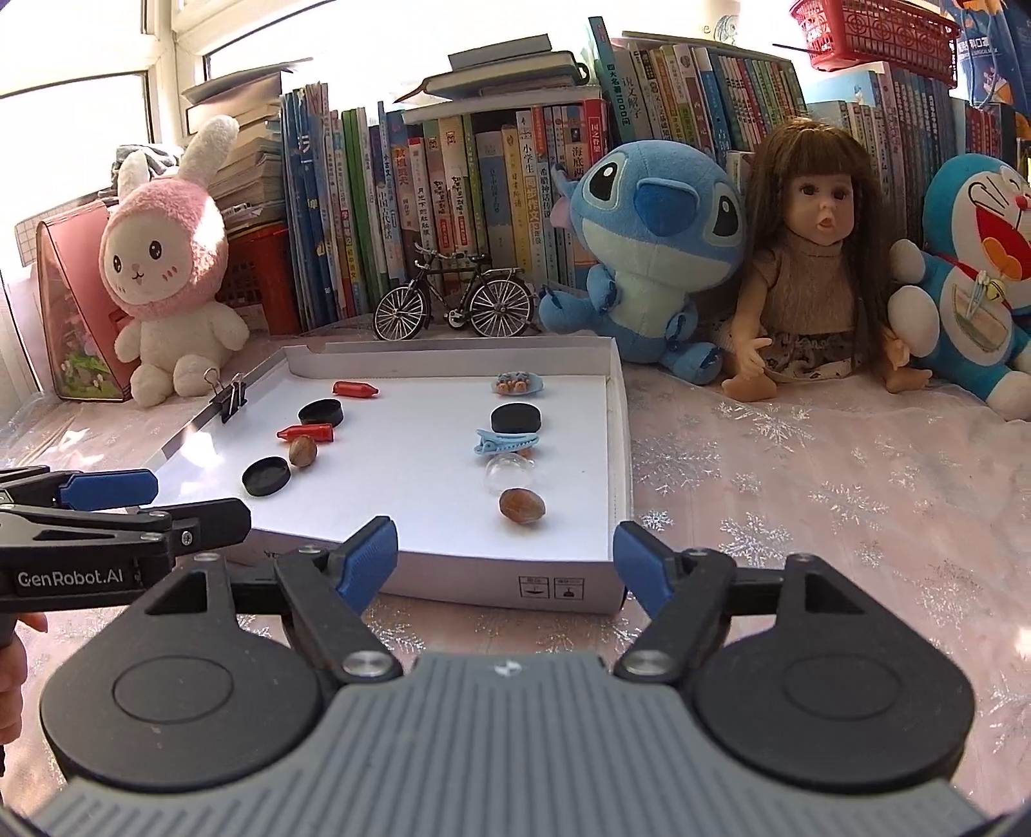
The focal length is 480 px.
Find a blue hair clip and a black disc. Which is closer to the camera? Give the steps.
Blue hair clip: pixel (491, 443), depth ~ 28.9 cm
Black disc: pixel (517, 416), depth ~ 32.3 cm
Compare the depths: 28.9 < 32.3
Closer: blue hair clip
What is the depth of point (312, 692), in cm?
4.8
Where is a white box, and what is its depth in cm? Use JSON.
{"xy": [403, 460], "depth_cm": 30.0}
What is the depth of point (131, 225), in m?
0.340
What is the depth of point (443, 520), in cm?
25.1
